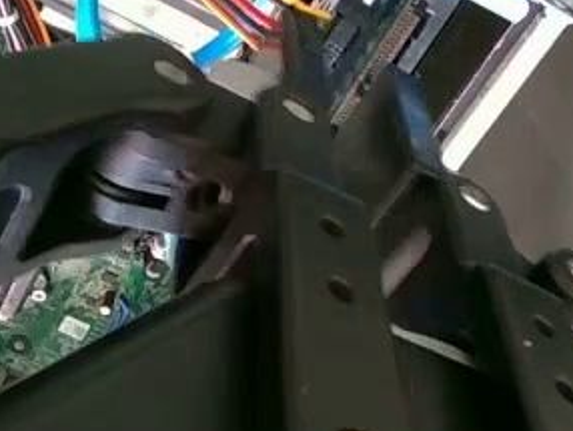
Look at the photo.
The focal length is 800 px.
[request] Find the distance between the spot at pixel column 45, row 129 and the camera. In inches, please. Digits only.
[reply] 3.4
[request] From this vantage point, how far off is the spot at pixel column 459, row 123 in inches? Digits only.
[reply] 7.4
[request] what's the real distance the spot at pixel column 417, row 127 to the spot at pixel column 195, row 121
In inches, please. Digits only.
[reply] 1.9
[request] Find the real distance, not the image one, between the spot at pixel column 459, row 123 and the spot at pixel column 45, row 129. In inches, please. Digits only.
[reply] 4.8
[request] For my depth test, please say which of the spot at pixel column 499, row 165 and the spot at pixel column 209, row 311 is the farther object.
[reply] spot at pixel column 499, row 165
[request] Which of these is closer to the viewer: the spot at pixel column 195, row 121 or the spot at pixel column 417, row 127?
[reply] spot at pixel column 195, row 121
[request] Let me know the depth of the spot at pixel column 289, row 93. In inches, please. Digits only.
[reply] 4.8
